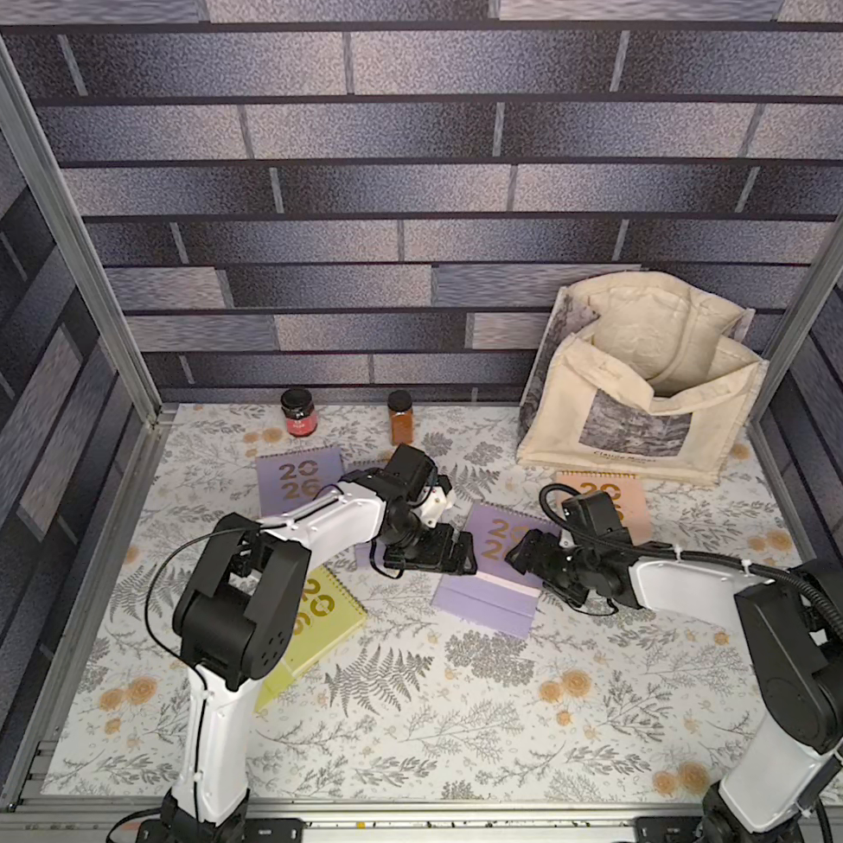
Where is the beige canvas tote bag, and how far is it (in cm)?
(655, 374), 112.2 cm
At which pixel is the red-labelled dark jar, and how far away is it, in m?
(299, 412), 1.130 m
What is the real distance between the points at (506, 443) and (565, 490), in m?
0.305
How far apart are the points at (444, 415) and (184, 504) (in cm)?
50.5
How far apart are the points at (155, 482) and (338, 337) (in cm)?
42.1
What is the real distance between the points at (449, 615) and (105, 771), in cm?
50.6
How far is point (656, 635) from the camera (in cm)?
93.6
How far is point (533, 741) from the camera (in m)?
0.841
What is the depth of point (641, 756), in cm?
83.1
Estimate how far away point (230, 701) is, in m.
0.571
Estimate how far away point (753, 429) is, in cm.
127.2
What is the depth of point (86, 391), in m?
1.052
